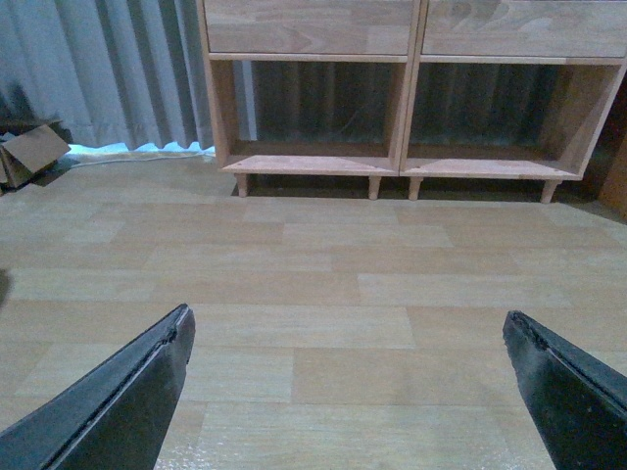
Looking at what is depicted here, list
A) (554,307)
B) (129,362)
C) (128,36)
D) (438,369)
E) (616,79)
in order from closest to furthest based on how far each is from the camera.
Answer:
(129,362) < (438,369) < (554,307) < (616,79) < (128,36)

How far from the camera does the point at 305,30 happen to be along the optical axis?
103.4cm

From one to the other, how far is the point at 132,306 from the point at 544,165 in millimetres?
1365

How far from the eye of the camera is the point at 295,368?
72.6 centimetres

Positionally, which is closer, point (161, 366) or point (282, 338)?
point (161, 366)

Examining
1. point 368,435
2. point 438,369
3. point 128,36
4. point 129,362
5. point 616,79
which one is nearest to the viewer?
point 129,362

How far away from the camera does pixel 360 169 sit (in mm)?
1292

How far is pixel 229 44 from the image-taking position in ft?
3.467

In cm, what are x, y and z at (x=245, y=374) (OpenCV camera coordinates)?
(-12.3, 24.7, 71.3)

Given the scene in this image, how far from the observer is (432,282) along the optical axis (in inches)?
37.28

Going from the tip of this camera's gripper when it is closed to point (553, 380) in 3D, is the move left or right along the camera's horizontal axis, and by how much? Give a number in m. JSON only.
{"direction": "right", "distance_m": 0.043}

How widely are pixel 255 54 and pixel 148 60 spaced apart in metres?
0.671

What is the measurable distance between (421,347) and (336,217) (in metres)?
0.547

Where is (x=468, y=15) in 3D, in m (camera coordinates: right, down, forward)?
(0.409, -0.590, 1.015)

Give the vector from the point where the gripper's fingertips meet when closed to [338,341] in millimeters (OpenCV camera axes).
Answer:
(43, 182, 683)

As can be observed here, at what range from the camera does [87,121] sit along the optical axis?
1.615 metres

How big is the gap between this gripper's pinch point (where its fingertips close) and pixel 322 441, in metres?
0.586

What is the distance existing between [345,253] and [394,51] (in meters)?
0.564

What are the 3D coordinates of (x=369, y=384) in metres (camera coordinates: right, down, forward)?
(0.102, 0.259, 0.699)

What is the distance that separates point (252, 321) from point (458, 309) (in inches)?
17.77

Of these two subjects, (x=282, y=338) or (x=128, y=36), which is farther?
(x=128, y=36)

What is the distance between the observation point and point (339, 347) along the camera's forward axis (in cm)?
77.1

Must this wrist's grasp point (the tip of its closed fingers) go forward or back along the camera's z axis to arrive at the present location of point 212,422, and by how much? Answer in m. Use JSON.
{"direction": "forward", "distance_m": 0.530}

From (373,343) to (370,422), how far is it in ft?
0.569

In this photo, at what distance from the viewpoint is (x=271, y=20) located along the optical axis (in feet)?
3.351

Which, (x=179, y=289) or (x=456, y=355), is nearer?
(x=456, y=355)

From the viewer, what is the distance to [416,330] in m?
0.811
